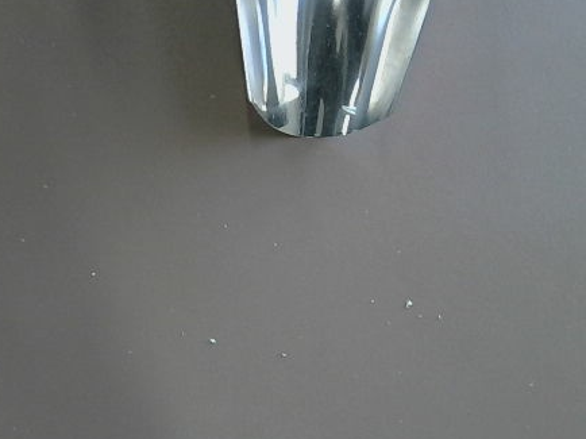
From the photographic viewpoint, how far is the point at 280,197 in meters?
0.317

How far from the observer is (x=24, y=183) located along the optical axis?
11.66 inches

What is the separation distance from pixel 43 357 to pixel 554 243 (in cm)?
27.2

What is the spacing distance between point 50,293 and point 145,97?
0.355ft

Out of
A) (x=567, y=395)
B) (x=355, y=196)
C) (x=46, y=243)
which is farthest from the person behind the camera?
(x=567, y=395)

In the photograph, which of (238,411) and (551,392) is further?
(551,392)

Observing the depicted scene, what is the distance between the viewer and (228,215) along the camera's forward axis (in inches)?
12.34

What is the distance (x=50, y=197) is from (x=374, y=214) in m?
0.163

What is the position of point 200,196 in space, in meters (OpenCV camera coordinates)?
(-0.046, -0.012, 0.311)

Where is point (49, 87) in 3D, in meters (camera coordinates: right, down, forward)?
(-0.118, -0.064, 0.295)

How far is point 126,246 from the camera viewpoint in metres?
0.306

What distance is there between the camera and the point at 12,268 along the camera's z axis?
0.298 m

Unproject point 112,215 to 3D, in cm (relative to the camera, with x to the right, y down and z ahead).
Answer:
(-9.0, -0.2, 30.4)

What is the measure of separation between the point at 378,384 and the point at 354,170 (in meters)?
0.113

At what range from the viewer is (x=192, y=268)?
0.312 m

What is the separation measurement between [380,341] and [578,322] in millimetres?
109

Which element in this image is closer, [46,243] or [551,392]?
[46,243]

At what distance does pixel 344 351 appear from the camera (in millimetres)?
328

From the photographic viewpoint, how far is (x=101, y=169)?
30.2cm

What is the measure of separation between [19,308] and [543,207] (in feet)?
0.901

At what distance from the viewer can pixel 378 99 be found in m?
0.316

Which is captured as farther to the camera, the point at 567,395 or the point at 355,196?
the point at 567,395

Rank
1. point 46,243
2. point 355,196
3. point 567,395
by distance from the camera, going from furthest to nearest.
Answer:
point 567,395, point 355,196, point 46,243
